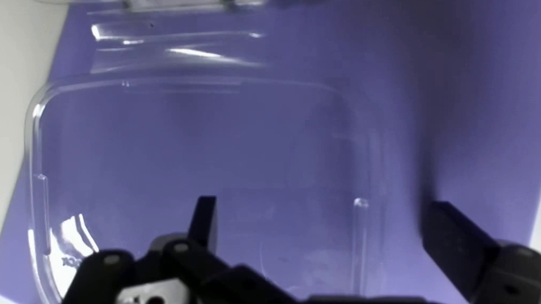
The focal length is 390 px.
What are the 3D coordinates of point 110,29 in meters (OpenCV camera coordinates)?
(-0.095, -0.072, 0.229)

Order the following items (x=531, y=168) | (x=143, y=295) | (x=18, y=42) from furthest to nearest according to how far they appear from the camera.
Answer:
(x=18, y=42) → (x=531, y=168) → (x=143, y=295)

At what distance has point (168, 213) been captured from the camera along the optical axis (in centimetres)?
20.4

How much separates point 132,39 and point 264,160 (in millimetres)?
108

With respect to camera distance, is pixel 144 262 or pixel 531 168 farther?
pixel 531 168

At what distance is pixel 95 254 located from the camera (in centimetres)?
10.5

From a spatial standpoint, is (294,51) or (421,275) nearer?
(421,275)

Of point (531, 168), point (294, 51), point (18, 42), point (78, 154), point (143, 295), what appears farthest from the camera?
point (18, 42)

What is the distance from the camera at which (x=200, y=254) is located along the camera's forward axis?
0.110 meters

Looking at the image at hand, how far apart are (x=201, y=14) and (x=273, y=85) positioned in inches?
2.26

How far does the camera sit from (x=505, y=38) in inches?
7.02

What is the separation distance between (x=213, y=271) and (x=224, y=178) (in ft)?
0.334

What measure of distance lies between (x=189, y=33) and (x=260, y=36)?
4.1cm

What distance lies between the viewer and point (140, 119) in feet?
0.711

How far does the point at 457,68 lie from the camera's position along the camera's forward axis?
0.593 ft

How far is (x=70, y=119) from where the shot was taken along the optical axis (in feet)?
0.751

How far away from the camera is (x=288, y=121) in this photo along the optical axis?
0.195 m

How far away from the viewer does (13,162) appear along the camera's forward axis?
236 mm

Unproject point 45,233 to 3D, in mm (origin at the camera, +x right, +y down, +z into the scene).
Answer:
(-133, 48, 221)

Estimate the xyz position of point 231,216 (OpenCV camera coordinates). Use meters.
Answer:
(-0.020, 0.033, 0.195)

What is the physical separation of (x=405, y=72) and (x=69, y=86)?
190 mm

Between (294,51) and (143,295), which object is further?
(294,51)
